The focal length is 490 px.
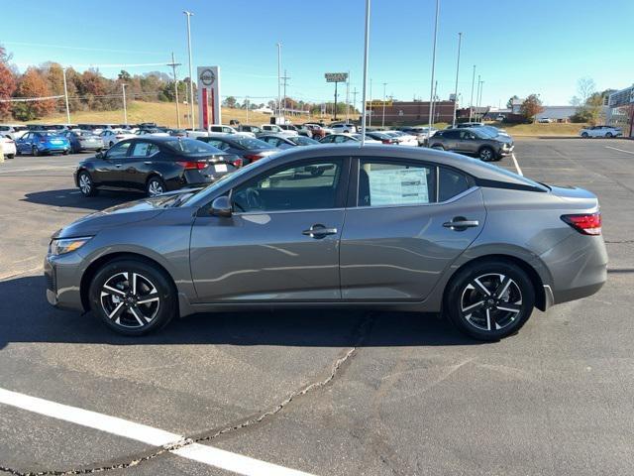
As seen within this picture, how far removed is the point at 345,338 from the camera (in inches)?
164

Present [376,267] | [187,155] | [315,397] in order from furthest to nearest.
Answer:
1. [187,155]
2. [376,267]
3. [315,397]

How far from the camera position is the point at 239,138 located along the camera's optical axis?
50.4ft

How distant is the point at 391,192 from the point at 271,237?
40.8 inches

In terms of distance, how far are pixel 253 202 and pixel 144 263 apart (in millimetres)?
1034

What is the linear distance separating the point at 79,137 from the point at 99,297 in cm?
3204

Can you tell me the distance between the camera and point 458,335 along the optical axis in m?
4.22

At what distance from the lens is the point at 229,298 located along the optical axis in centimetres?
403

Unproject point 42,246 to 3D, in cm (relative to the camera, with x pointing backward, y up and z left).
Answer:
(-734, -13, 411)

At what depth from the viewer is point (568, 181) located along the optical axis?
16.1m

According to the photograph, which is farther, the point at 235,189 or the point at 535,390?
the point at 235,189

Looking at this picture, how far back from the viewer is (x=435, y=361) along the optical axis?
12.4 feet

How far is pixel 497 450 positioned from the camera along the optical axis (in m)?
2.73

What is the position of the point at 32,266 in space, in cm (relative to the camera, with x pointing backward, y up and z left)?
(-630, -36, 366)

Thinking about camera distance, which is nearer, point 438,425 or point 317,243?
point 438,425

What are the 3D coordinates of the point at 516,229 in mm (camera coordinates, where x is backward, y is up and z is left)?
(-3857, 66, -1569)

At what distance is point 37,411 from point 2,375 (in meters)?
0.68

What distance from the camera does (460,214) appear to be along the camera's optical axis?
388cm

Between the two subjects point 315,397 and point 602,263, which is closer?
point 315,397

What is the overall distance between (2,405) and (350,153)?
9.98ft

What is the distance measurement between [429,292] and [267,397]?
1541 mm

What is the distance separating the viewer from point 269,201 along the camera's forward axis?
13.2 ft

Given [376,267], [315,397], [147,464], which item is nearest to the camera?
[147,464]
